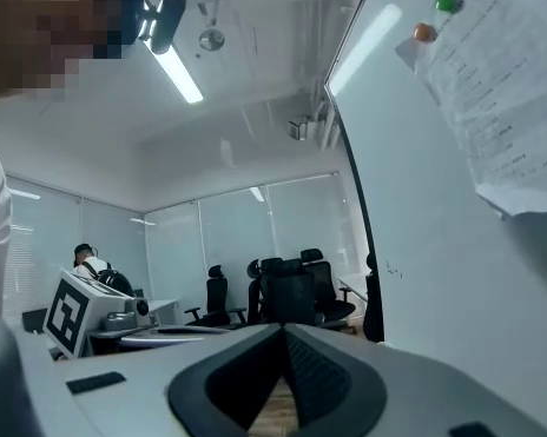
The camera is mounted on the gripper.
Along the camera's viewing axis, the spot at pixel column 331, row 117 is 2.13 meters out.
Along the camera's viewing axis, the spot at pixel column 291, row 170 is 2.83 meters out.
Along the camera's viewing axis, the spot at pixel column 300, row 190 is 2.78 meters out.
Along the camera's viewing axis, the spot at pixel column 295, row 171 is 2.83 meters out.
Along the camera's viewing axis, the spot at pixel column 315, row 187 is 2.76 meters out.
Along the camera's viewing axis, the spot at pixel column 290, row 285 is 1.85 meters out.
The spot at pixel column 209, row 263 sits 2.67 meters from the camera.
